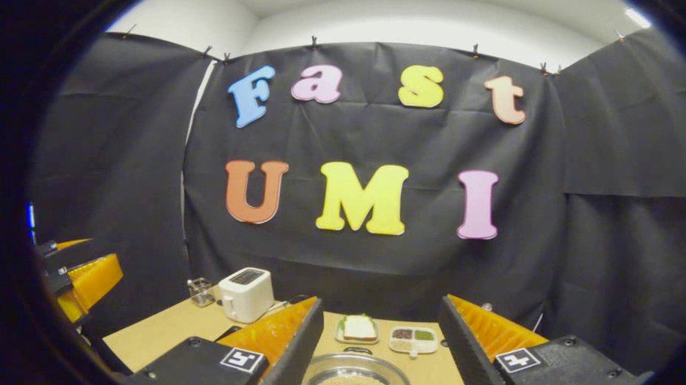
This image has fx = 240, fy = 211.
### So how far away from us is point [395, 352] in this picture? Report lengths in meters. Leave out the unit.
0.566

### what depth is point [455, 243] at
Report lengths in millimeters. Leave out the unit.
852

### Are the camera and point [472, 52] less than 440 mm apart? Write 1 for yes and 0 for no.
0

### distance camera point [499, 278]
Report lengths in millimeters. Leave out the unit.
783

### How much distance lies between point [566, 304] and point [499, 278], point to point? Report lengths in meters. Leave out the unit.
0.365

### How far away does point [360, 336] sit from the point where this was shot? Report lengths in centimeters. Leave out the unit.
62.0

